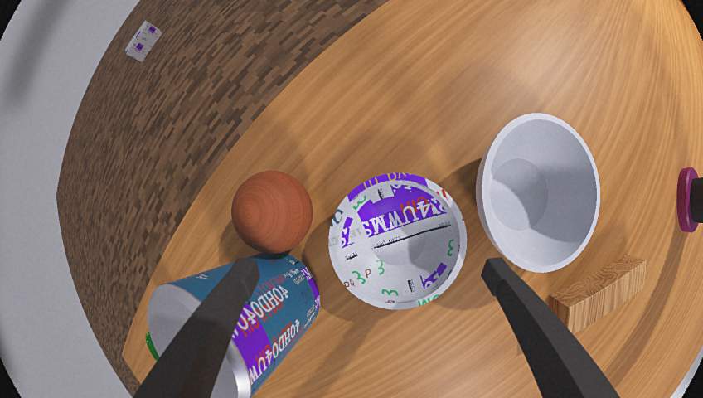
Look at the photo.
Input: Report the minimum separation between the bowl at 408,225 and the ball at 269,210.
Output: 0.6 inches
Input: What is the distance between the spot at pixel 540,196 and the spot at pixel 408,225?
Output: 4.3 inches
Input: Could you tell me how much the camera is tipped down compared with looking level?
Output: 79°
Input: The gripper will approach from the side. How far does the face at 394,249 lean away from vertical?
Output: 90°
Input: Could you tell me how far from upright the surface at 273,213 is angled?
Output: 57°
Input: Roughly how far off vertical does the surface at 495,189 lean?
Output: 89°
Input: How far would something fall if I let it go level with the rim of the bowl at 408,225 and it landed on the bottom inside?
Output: 1.0 inches
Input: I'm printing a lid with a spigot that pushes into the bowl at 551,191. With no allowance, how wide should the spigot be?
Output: 3.5 inches
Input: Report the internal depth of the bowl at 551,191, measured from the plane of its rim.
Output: 1.6 inches
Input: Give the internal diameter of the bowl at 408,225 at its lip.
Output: 3.1 inches
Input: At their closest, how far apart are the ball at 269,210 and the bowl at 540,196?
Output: 4.1 inches
